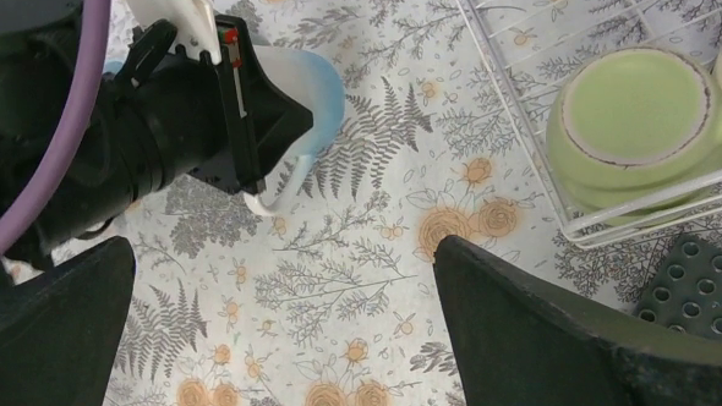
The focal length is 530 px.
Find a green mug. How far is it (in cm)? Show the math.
Location: (646, 131)
Edge pixels: (641, 47), (687, 180)
Size in pixels = √((687 − 641)² + (180 − 47)²) = 141 px
True size ≈ 6.0 cm
Distance = focal length × true size / size in pixels = 530 × 6.0 / 141 = 22.6 cm
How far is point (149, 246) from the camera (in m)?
0.581
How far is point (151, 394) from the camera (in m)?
0.540
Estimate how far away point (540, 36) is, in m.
0.398
